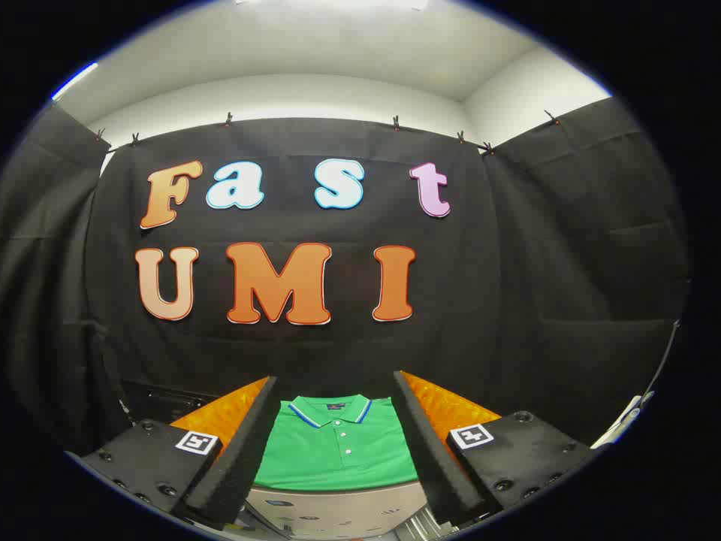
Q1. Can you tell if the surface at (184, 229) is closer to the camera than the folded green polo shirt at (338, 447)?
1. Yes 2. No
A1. 2

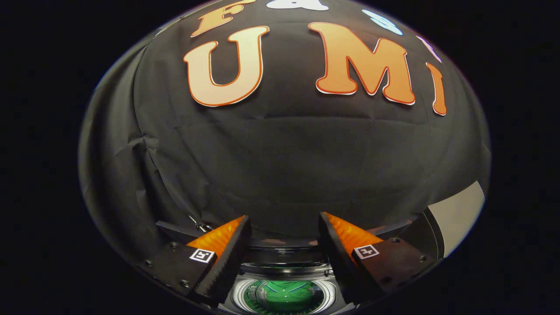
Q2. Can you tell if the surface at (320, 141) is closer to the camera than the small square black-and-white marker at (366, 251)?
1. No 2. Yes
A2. 1

